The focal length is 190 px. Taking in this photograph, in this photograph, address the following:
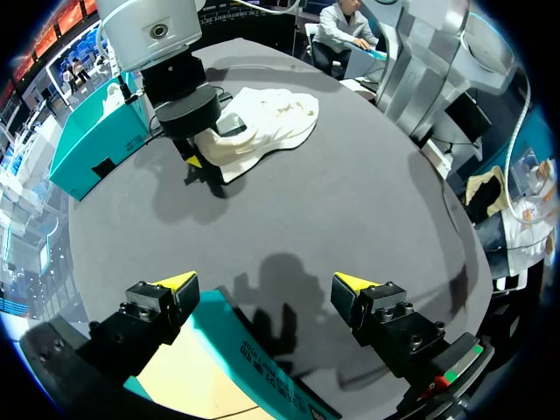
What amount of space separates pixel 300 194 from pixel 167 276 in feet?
0.907

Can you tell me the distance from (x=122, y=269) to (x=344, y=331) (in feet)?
1.387

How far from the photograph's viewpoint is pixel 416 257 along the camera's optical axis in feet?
0.939

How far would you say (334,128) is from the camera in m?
0.400

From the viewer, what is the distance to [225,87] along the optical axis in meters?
0.463

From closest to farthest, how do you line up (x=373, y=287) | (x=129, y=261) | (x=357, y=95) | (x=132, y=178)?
1. (x=373, y=287)
2. (x=129, y=261)
3. (x=132, y=178)
4. (x=357, y=95)

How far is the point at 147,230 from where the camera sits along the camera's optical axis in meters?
0.292

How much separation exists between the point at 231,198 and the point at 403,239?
344mm

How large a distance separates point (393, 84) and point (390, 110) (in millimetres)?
132

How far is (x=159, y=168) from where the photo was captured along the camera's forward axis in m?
0.345

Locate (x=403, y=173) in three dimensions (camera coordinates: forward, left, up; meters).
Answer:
(0.360, -0.311, 0.086)

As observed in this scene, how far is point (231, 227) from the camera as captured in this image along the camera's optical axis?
0.992ft

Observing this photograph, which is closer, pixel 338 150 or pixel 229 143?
pixel 229 143

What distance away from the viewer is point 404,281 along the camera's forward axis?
269 millimetres

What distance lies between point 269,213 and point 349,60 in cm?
135.3

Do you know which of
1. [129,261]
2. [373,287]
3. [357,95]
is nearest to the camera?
[373,287]

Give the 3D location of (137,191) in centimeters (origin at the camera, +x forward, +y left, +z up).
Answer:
(32.3, 29.7, 4.0)

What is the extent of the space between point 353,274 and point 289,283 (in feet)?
0.363

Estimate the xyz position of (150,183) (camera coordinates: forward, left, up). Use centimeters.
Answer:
(33.0, 26.4, 5.6)

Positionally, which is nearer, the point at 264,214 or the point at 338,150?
the point at 264,214

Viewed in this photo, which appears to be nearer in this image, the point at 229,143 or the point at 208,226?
the point at 229,143

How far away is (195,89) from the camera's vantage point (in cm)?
18.6

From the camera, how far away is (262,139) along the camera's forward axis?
0.295 meters
